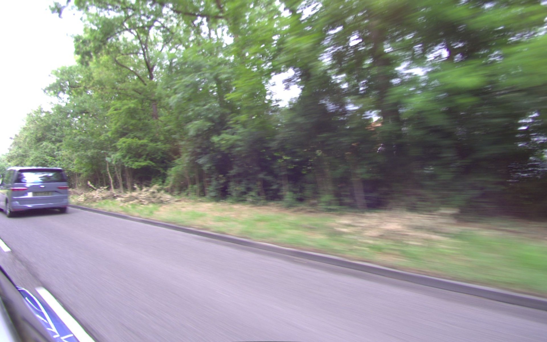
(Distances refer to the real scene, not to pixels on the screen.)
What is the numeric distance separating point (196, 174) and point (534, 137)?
39.0ft

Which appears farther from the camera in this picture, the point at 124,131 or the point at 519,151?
the point at 124,131

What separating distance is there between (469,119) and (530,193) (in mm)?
2626

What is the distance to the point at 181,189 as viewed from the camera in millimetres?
15431

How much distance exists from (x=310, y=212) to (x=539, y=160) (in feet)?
18.2

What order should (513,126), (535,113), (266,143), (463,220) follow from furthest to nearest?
1. (266,143)
2. (513,126)
3. (463,220)
4. (535,113)

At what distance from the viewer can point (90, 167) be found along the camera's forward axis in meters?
23.1

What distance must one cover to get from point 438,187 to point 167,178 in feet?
51.5

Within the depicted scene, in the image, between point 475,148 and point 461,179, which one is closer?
point 461,179

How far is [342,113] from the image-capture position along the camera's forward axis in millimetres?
7544

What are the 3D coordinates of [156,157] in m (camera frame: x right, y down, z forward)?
(-7.27, -0.79, 18.36)

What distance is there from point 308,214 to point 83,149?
1721 cm

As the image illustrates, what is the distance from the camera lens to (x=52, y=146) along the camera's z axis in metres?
29.4

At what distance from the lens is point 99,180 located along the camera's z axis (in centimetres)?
2287

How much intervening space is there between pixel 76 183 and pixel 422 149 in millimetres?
11479

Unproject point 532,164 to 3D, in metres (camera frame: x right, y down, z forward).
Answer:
(6.29, -0.14, 6.80)

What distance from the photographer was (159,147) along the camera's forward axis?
17.4m

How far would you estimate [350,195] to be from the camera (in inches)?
359

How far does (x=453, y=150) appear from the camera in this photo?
21.6 feet

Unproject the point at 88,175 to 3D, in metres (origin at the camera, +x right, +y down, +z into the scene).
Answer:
(-14.89, 0.41, 23.40)

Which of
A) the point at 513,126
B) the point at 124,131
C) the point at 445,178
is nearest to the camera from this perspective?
the point at 513,126

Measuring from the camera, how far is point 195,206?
11.3 metres

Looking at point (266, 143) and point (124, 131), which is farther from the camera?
point (124, 131)
